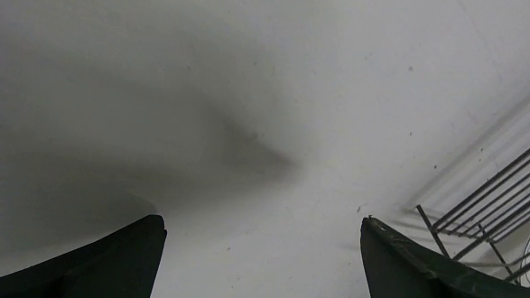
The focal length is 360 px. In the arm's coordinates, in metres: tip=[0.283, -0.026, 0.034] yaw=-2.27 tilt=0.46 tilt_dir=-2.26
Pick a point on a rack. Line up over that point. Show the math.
Rack: pixel (497, 209)
Spot straight below the gripper: (239, 186)
Error right in the image: about 0.275 m
Error up in the image: about -0.179 m
Image right, in the arm's axes = (cos(yaw), sin(yaw)) = (cos(-2.27), sin(-2.27)) = (-0.644, -0.765)
Image up, in the arm's axes = (-sin(yaw), cos(yaw)) = (0.765, -0.644)
Move = error right * image right + error up * image up = 0.275 * (-0.644, -0.765) + (-0.179) * (0.765, -0.644) = (-0.314, -0.095) m
Target = tip + move = (0.283, -0.026) + (-0.314, -0.095) = (-0.031, -0.121) m
Length of the move = sqrt((-0.314)^2 + (-0.095)^2) = 0.328 m
Lined up before the move (within 0.02 m)? 0.328 >= 0.02, so no
